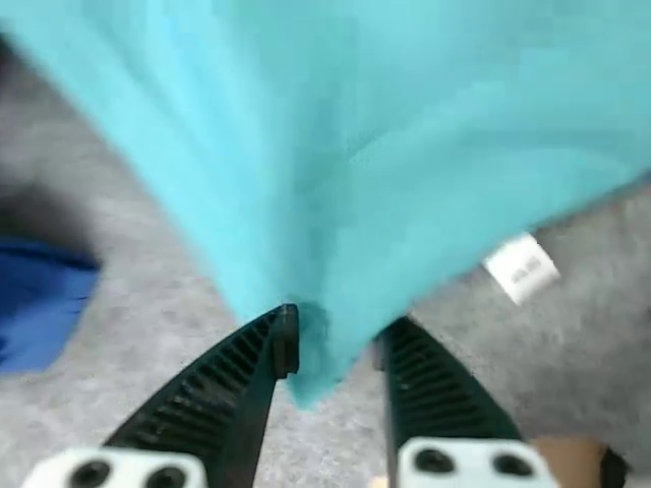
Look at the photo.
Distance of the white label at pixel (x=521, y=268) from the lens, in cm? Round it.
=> Approx. 13 cm
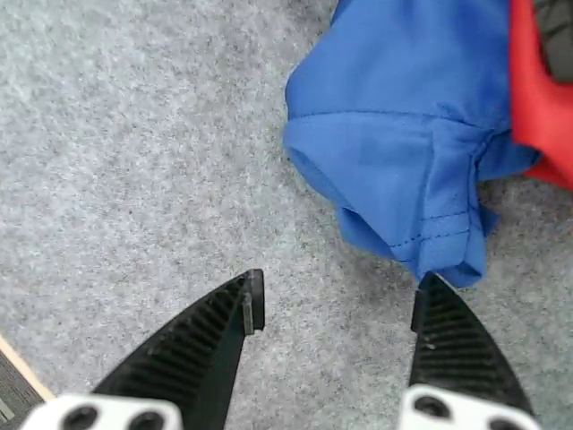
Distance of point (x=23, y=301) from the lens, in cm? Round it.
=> Approx. 19 cm
